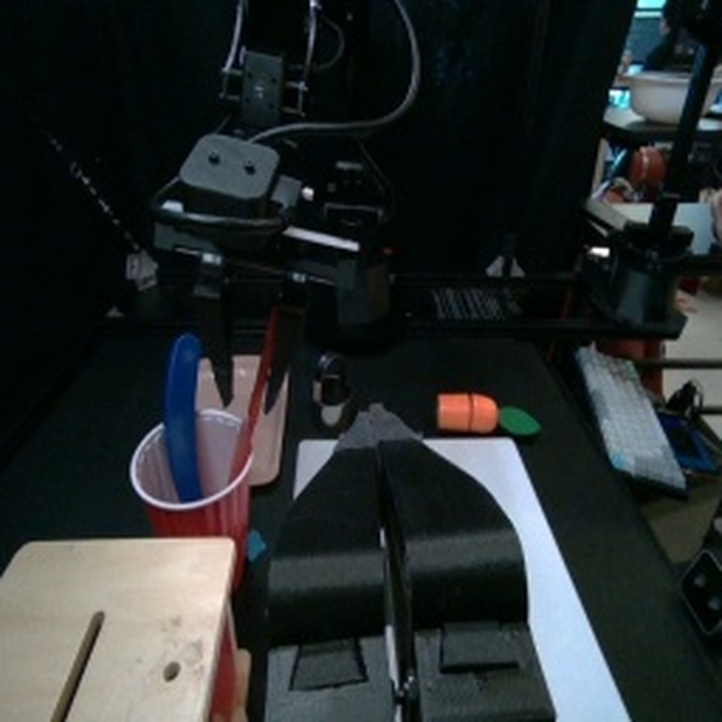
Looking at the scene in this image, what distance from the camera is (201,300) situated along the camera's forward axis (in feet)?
0.987

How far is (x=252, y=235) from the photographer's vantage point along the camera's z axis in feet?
0.877

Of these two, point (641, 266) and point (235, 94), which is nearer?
point (235, 94)

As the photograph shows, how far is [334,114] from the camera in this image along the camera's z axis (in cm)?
81.8

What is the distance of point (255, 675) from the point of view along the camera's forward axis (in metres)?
0.350

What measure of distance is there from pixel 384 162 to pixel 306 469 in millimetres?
555

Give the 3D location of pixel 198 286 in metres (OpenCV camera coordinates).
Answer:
(-0.113, -0.039, 0.297)

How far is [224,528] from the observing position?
0.342 meters

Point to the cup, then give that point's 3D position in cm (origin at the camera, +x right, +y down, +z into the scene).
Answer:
[218, 475], at (-13.5, 7.9, 40.4)

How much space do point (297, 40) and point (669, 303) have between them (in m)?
0.658

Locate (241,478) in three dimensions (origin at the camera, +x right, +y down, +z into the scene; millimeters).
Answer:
(-97, 69, 347)

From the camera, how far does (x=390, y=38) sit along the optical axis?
802mm

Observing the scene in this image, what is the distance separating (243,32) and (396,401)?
0.391 metres

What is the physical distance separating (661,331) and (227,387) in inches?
27.35

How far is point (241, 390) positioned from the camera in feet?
2.026

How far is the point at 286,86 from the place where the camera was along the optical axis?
346 millimetres

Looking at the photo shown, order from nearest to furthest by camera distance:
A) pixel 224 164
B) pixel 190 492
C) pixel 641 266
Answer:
pixel 224 164
pixel 190 492
pixel 641 266
